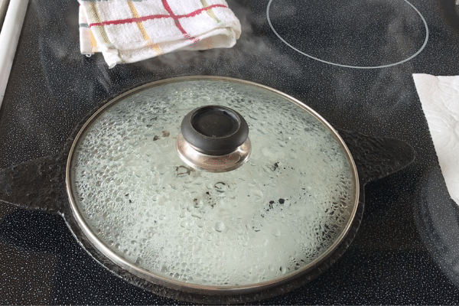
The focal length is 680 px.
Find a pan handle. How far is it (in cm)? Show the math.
Position in the image: (377, 154)
Edges: (340, 135), (411, 162)
Size in the image = √((411 − 340)² + (162 − 135)²) = 76 px
Physical size ≈ 7.7 cm
Depth = focal length × physical size / size in the image = 680 × 7.7 / 76 = 68.9 cm
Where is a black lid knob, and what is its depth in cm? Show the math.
Position in the image: (214, 129)
Edges: (181, 126), (248, 132)
Size in the image = √((248 − 181)² + (132 − 126)²) = 67 px
Physical size ≈ 5.7 cm
Depth = focal length × physical size / size in the image = 680 × 5.7 / 67 = 57.9 cm
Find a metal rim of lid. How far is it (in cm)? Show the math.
Position in the image: (203, 287)
Edges: (70, 200), (357, 206)
Size in the image = √((357 − 70)² + (206 − 200)²) = 287 px
Physical size ≈ 23.7 cm
Depth = focal length × physical size / size in the image = 680 × 23.7 / 287 = 56.2 cm
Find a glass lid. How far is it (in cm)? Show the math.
Position in the image: (209, 203)
Edges: (66, 177), (356, 200)
Size in the image = √((356 − 66)² + (200 − 177)²) = 291 px
Physical size ≈ 25.3 cm
Depth = focal length × physical size / size in the image = 680 × 25.3 / 291 = 59.1 cm
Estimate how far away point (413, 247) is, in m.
0.631
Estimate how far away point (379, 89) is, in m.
0.805
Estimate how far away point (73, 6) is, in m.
0.872
